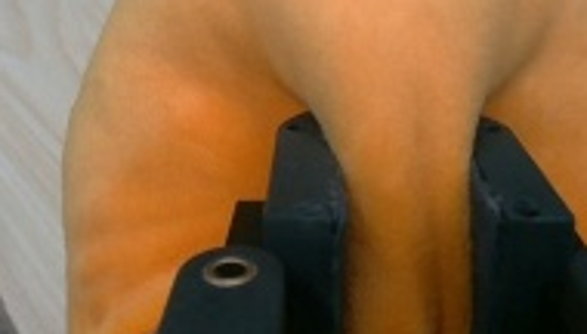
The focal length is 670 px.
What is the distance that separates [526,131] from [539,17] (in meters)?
0.019

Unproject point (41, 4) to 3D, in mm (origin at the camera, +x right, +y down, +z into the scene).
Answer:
(-121, -79, 324)

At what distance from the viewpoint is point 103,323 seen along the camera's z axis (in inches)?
4.11

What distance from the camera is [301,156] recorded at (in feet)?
0.292

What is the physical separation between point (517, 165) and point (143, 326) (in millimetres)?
57

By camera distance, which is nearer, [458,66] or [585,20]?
[458,66]

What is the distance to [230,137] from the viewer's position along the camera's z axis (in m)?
0.103

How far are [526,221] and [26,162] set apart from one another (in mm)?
242

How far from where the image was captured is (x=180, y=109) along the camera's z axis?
0.334 ft

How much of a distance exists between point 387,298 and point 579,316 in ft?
0.083

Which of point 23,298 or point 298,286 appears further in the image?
point 23,298

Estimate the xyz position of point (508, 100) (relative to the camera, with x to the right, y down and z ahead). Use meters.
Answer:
(0.035, -0.011, 0.108)

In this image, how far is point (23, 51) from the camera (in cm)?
30.8

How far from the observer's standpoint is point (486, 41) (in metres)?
0.091

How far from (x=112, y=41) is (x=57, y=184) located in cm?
17.1

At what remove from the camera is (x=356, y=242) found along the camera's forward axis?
0.087 m

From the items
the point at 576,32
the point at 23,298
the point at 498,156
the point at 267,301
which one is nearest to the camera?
the point at 267,301

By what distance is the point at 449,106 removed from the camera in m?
0.087

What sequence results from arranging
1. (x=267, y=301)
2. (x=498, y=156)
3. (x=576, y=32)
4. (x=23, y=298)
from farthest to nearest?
(x=23, y=298) → (x=576, y=32) → (x=498, y=156) → (x=267, y=301)

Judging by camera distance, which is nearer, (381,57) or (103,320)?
(381,57)

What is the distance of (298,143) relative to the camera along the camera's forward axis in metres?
0.093

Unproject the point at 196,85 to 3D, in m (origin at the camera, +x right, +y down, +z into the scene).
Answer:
(-0.015, -0.013, 0.102)

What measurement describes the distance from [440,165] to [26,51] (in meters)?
0.268
